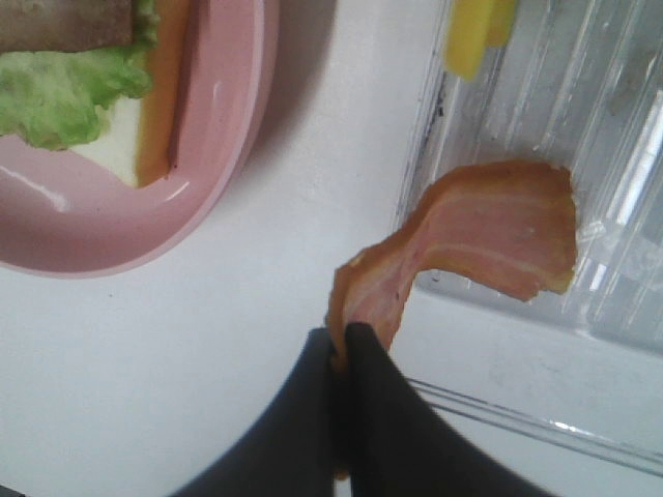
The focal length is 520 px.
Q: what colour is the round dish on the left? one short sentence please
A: the round dish is pink.
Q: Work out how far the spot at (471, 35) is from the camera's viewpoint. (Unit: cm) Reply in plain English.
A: 9.4 cm or so.
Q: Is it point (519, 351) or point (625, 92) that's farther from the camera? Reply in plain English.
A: Point (519, 351) lies farther out.
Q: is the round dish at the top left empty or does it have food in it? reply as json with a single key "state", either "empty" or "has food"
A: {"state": "has food"}
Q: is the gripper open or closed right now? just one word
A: closed
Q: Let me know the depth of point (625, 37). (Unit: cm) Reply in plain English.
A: 15.5 cm.
